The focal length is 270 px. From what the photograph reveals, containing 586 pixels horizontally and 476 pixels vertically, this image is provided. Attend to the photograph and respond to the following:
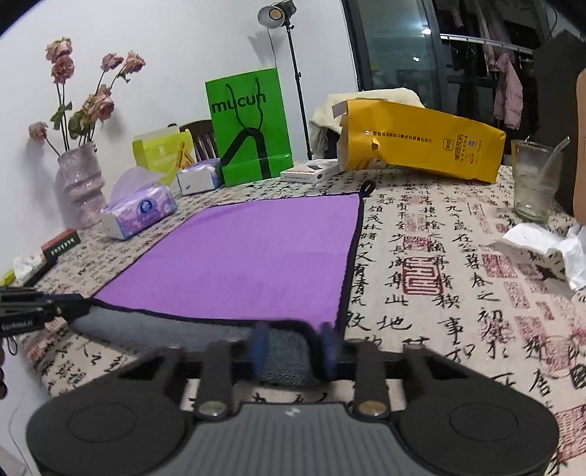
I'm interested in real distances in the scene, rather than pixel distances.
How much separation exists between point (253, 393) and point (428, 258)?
19.3 centimetres

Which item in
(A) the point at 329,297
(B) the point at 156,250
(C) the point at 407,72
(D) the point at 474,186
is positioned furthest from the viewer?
(C) the point at 407,72

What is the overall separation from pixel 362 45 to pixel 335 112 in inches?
69.85

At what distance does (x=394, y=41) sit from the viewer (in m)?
1.411

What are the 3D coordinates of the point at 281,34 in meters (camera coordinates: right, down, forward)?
(-0.097, -1.562, 1.375)

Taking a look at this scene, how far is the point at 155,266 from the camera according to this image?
12.18 inches

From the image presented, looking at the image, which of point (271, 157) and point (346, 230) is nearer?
point (346, 230)

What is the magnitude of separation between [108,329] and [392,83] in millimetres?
2183

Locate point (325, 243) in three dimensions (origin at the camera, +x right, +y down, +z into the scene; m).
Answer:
(0.032, -0.021, 0.290)

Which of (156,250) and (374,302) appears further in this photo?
(156,250)

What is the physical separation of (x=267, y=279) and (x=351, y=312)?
0.283 feet

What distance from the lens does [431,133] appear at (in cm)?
38.6

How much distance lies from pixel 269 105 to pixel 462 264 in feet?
1.731

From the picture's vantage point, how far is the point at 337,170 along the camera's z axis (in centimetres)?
56.3

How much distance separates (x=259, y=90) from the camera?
0.522m

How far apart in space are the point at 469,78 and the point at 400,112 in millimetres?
3179

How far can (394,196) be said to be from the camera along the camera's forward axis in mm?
401

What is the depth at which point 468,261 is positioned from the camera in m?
0.221

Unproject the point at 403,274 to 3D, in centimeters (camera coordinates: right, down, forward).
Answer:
(9.5, 1.0, 22.5)

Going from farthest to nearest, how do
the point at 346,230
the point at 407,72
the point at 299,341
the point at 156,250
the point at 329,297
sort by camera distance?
the point at 407,72
the point at 156,250
the point at 346,230
the point at 329,297
the point at 299,341

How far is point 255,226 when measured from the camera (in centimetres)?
36.2

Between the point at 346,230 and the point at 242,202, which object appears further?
the point at 242,202

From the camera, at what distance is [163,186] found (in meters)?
0.481
